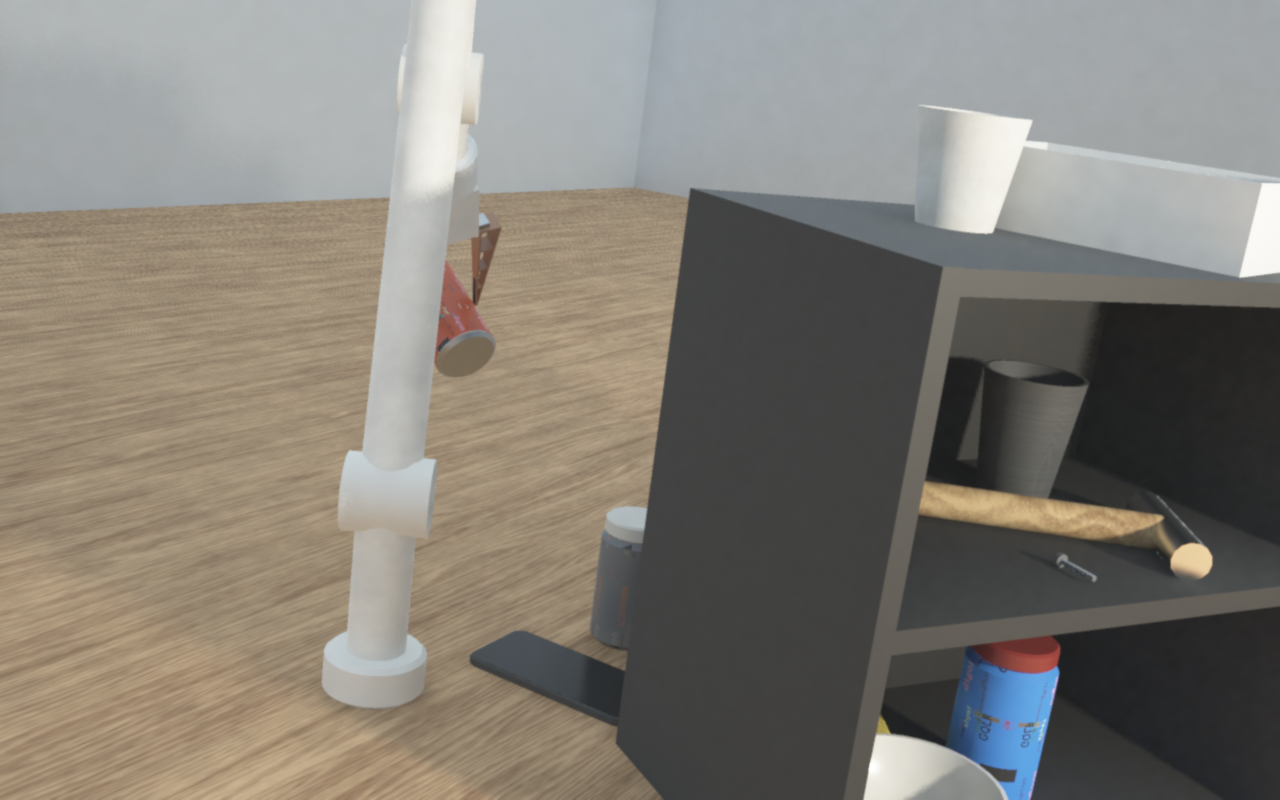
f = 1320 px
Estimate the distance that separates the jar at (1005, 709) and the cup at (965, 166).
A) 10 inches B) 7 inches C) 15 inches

C) 15 inches

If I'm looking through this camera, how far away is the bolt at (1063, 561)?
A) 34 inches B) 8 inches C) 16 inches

A) 34 inches

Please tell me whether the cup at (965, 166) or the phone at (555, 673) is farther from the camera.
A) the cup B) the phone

B) the phone

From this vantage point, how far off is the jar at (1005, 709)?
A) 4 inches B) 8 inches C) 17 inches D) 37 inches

D) 37 inches

